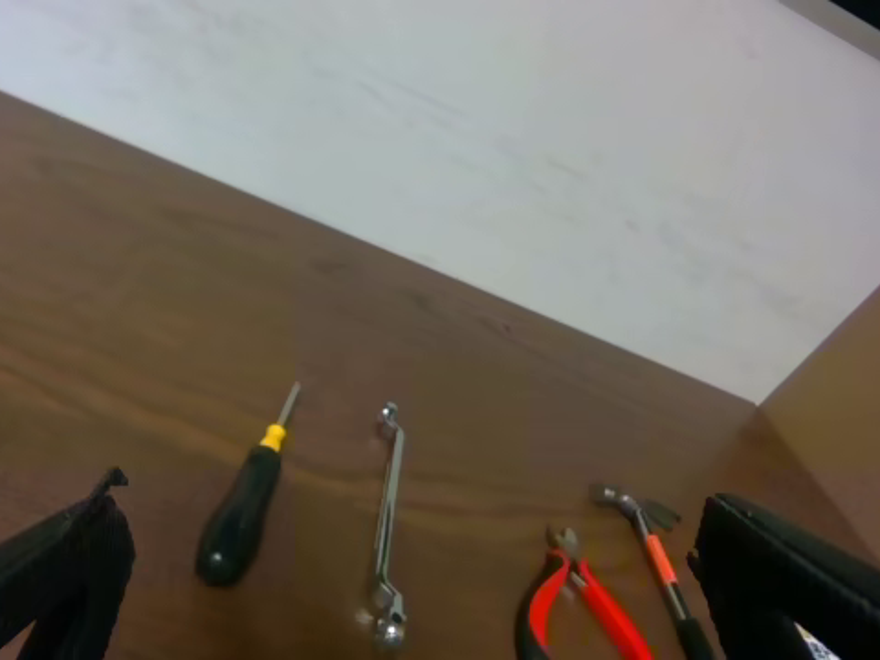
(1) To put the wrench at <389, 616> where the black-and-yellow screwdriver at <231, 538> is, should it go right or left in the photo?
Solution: left
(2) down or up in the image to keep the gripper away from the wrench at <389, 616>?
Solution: up
